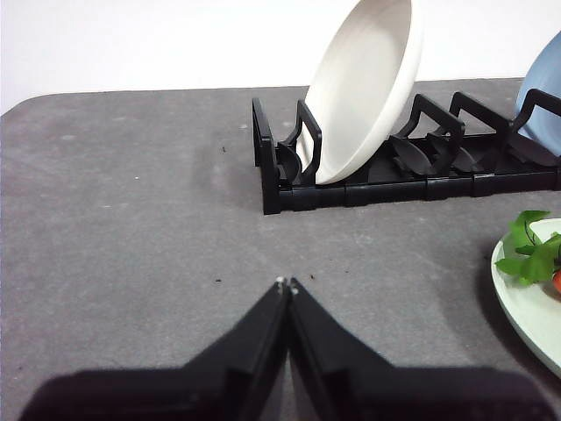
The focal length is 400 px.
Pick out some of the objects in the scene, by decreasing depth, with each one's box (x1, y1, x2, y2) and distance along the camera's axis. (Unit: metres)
black dish rack: [252, 89, 561, 214], 0.457 m
white plate: [297, 0, 423, 184], 0.405 m
green leafy vegetable: [495, 210, 561, 285], 0.278 m
white plate: [491, 219, 561, 377], 0.273 m

